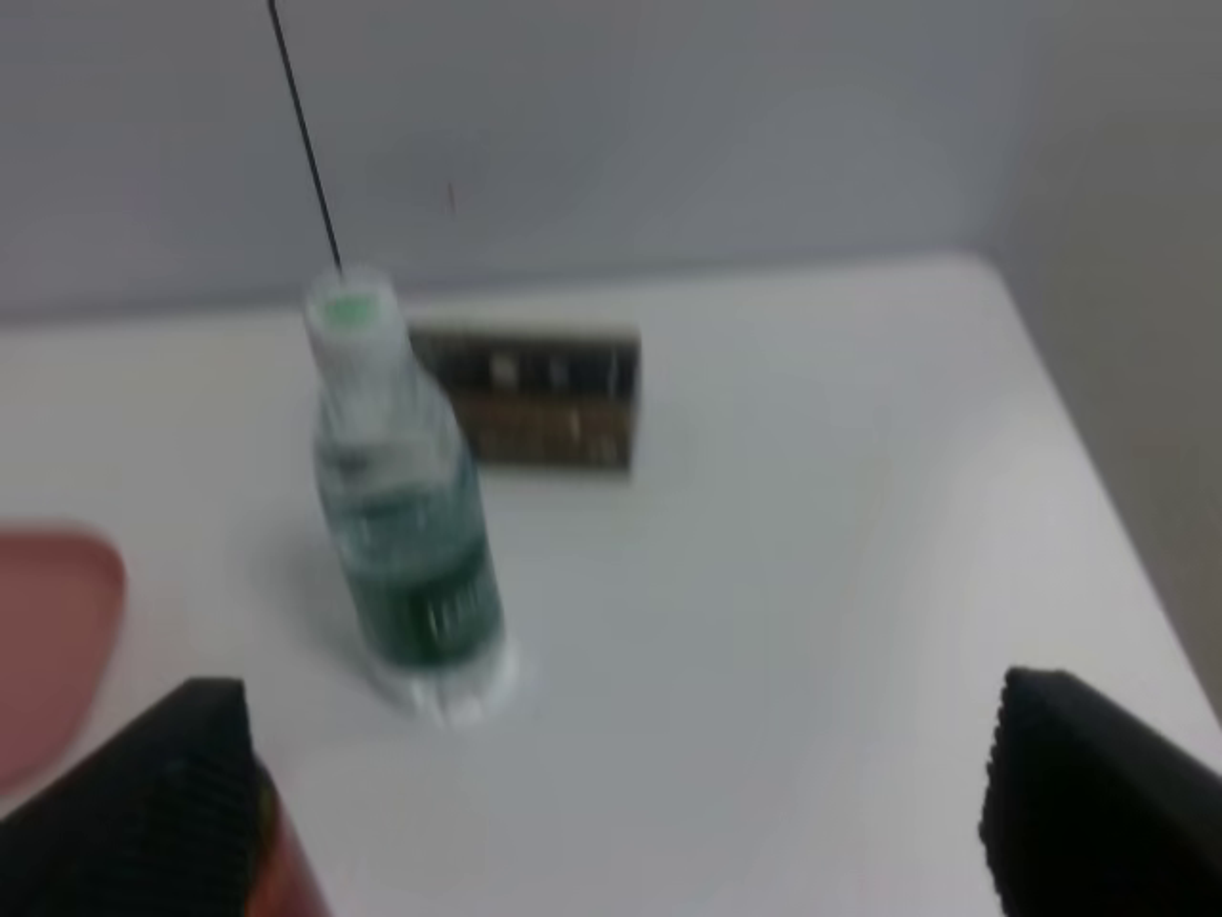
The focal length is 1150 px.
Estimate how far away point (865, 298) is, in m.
0.651
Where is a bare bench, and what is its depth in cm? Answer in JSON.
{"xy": [802, 631], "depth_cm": 49.3}
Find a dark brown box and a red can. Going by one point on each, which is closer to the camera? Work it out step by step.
Dark brown box: pixel (531, 396), depth ≈ 56.4 cm
Red can: pixel (289, 870), depth ≈ 37.3 cm
Comparison: 37.3 < 56.4
Answer: red can
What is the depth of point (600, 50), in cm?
62.2
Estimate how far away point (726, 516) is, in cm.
54.0
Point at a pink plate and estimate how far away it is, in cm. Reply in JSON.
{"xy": [50, 631], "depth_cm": 50.7}
